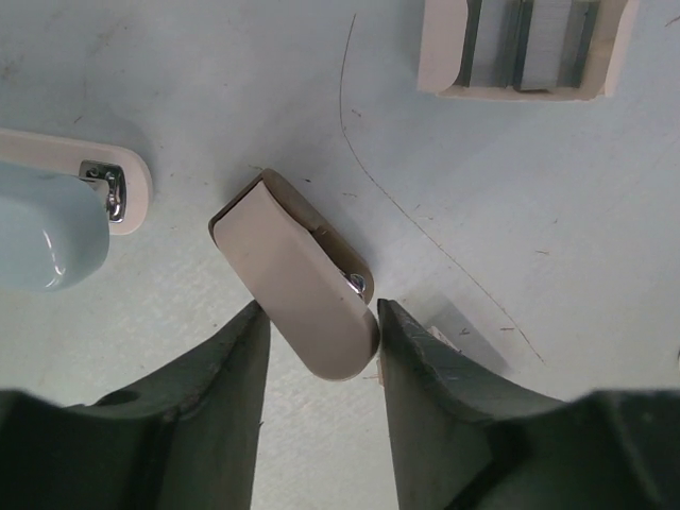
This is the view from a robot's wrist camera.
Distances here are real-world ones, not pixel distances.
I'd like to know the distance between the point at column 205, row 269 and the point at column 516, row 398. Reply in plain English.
About 5.0 in, straight-line.
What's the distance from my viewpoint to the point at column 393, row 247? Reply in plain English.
Around 7.0 in.
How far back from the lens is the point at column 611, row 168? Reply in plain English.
Roughly 6.8 in.
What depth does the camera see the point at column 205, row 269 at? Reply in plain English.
Estimated at 6.8 in.
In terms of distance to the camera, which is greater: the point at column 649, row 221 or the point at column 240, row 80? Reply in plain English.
The point at column 649, row 221 sits farther back.
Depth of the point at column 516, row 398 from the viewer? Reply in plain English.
2.9 in from the camera.
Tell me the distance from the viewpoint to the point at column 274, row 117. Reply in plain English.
Maybe 6.0 in.
